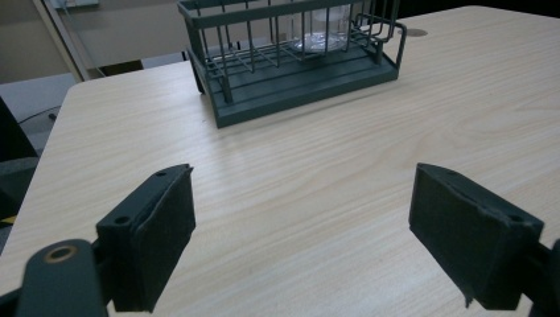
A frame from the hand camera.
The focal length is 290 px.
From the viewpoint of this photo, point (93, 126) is 305 mm away.
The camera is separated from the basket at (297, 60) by 305 mm.
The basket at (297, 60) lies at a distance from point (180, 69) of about 205 mm.
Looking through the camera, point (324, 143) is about 256 mm away.
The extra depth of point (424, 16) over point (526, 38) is 136 mm.
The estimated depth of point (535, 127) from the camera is 261 mm.
